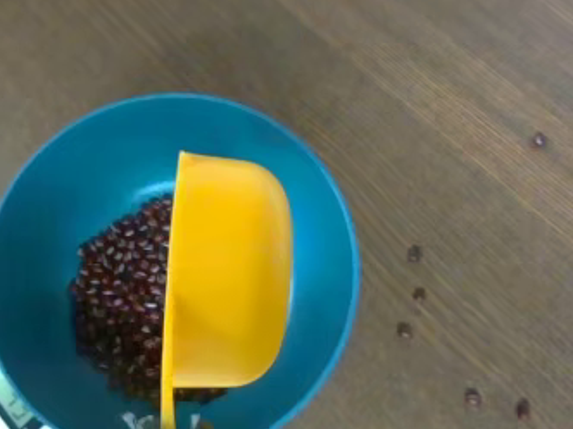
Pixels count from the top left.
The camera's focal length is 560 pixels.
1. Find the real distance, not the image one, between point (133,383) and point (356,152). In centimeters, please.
about 20.3 centimeters
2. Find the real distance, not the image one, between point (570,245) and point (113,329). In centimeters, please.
about 27.5 centimeters
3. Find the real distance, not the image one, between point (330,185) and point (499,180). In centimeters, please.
about 16.7 centimeters
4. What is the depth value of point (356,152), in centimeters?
about 37.9 centimeters
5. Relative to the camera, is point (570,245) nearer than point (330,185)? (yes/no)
no
